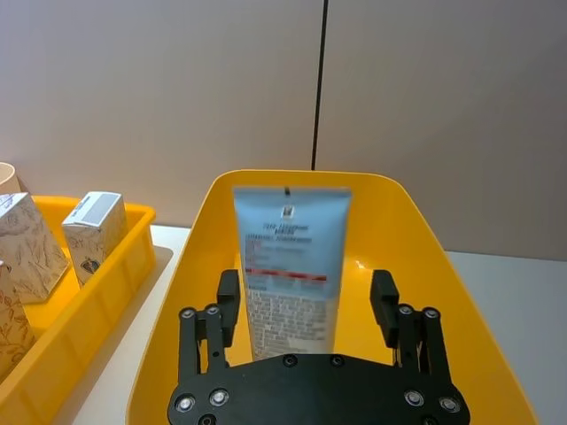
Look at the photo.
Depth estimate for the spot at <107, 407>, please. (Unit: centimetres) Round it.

28 cm

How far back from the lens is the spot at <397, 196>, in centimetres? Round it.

37 cm

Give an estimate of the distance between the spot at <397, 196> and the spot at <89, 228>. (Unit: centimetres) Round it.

30 cm

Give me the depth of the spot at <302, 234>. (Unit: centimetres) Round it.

14 cm

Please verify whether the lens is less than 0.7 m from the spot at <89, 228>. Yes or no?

yes

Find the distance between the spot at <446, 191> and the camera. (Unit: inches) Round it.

17 in

